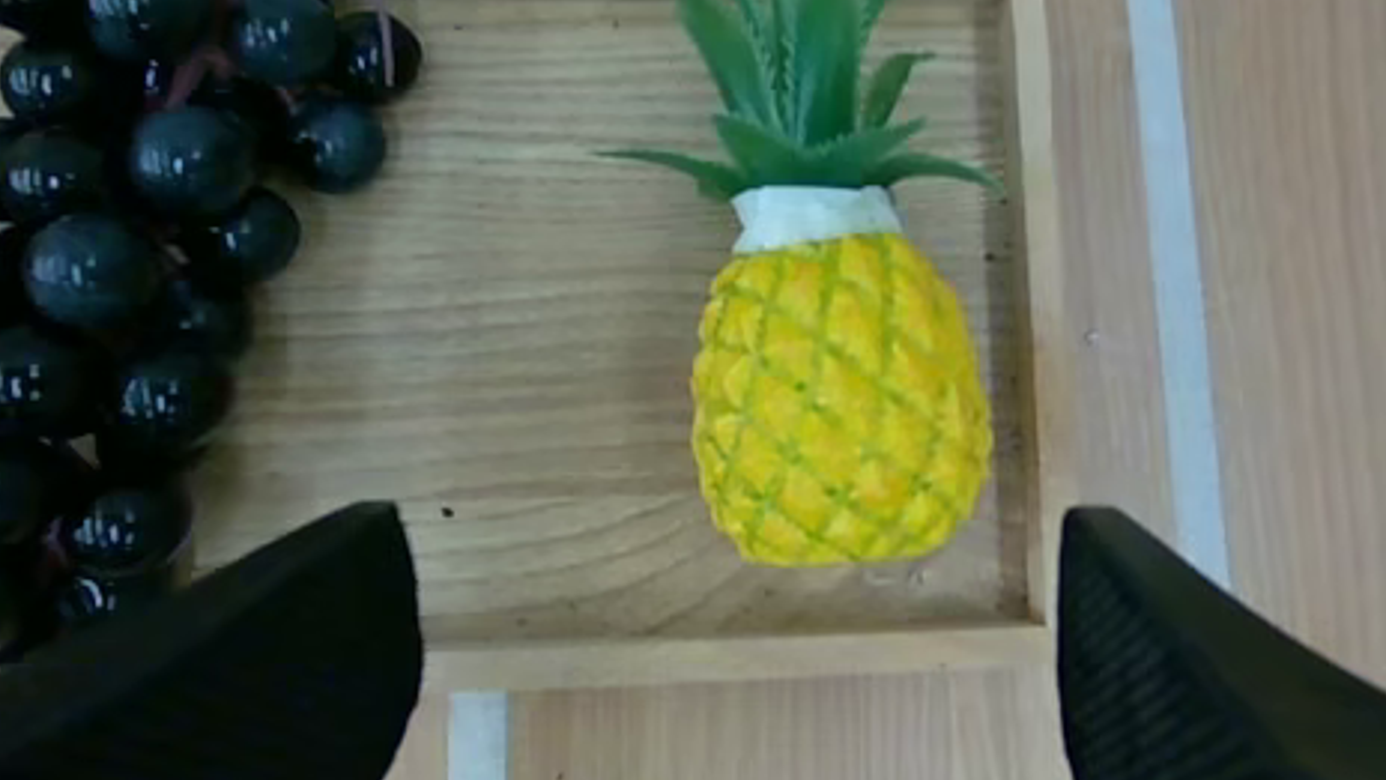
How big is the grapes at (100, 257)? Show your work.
True size: about 2.1 cm
Edge pixels: (54, 320), (127, 222)
Apparent size = sqrt((127 - 54)^2 + (320 - 222)^2) = 122 px
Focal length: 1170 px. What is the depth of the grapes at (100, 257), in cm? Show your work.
Distance from the camera = focal length * true size / apparent size = 1170 * 2.1 / 122 = 20.1 cm
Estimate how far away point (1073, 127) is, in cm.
29.0
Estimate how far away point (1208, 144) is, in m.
0.29
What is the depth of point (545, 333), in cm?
25.9
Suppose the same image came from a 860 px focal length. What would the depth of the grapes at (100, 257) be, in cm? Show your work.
Distance from the camera = focal length * true size / apparent size = 860 * 2.1 / 122 = 14.8 cm
